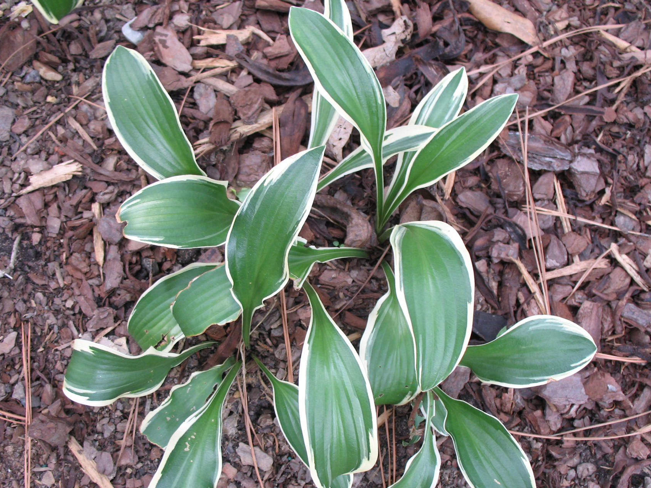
The leaf with white margin near x=344, y=81 sits 33.6cm from the camera.
